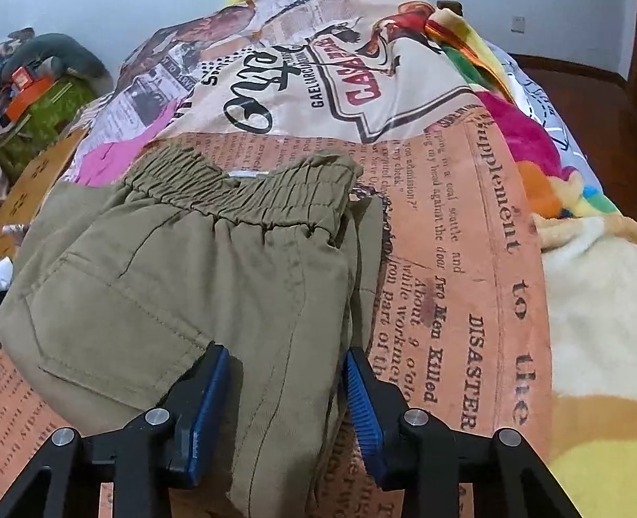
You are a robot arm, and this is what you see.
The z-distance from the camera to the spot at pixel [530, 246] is 17 centimeters.
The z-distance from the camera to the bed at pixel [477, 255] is 19 centimeters.
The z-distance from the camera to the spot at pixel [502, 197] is 21 centimeters.
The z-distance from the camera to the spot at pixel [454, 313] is 17 centimeters.
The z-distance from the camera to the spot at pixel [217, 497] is 8 centimeters.
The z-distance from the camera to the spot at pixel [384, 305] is 17 centimeters.
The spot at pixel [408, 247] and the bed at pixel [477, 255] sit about 5 centimeters from each other.
